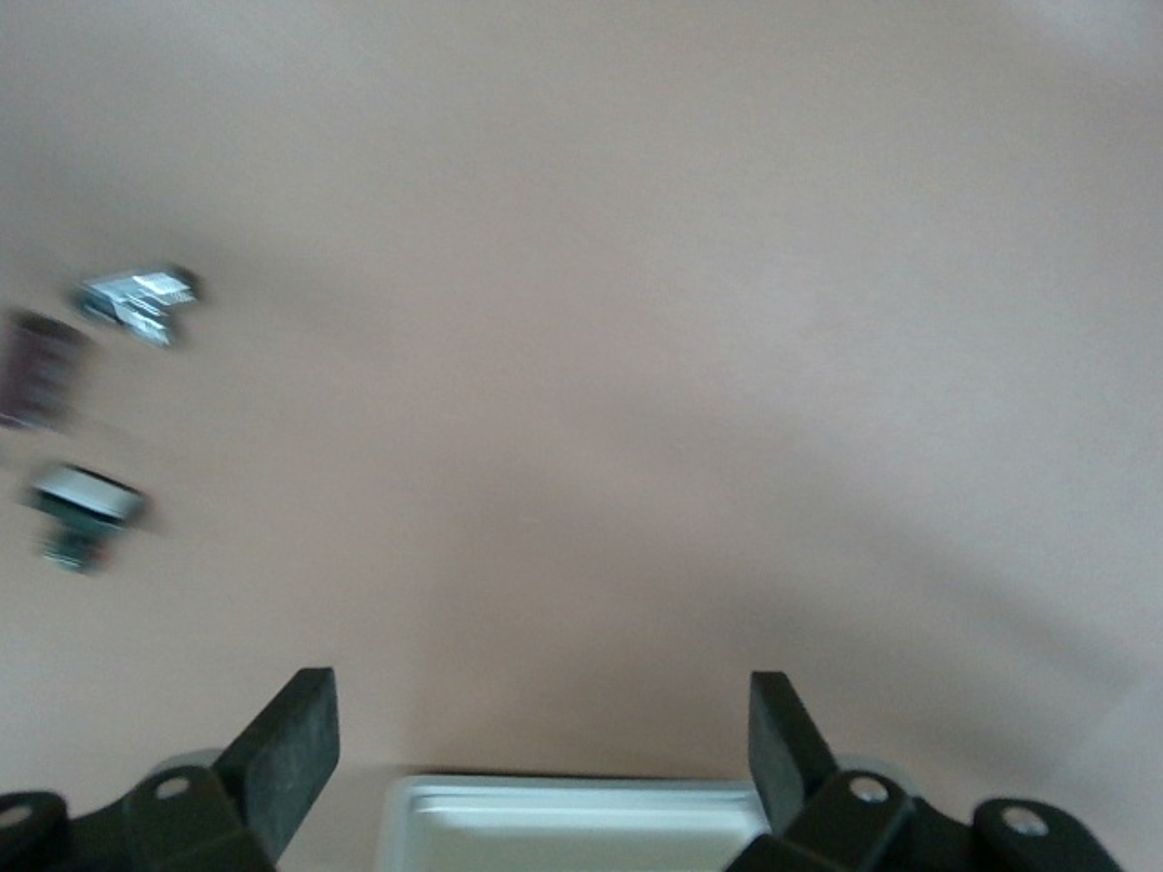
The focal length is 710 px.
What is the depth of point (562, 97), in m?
0.391
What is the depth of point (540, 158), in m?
0.399
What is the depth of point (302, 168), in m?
0.389
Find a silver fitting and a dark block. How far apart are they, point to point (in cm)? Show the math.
Silver fitting: pixel (135, 302), depth ≈ 38.4 cm
Dark block: pixel (42, 369), depth ≈ 38.6 cm
Difference in the image plane ≈ 6.5 cm
Depth difference = 38.6 − 38.4 = 0.2 cm
Total distance = √(difference in the image plane² + depth difference²) = √(6.5² + 0.2²) = 6.5 cm
